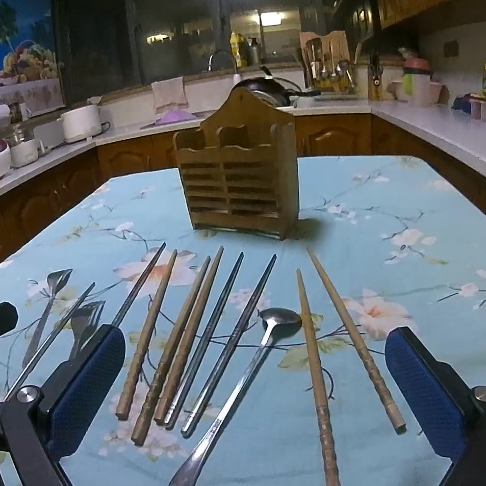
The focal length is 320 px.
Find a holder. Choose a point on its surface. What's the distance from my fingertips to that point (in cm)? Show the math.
Where the fingertips would meet: pixel (256, 323), depth ≈ 12.9 cm
Holder: pixel (243, 178), depth ≈ 37.4 cm
Ahead = object depth - fingertip depth = 37.4 - 12.9 = 24.5 cm
Right of the fingertips ≈ -1.4 cm
Down from the fingertips ≈ -10.7 cm
Distance = sqrt(ahead^2 + right^2 + down^2) = sqrt(24.5^2 + (-1.4)^2 + (-10.7)^2) = 26.8 cm
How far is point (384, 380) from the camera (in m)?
0.187
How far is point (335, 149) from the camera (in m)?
1.384
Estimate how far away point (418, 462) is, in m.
0.127
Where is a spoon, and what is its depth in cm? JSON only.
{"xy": [206, 448], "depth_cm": 16.0}
